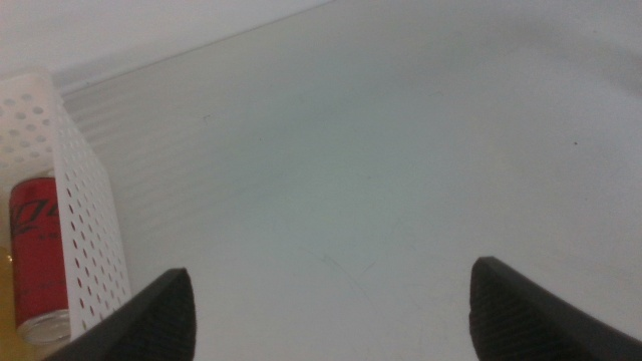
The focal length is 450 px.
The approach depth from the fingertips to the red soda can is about 9.6 inches.
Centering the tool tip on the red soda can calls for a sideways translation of 9.7 inches left.
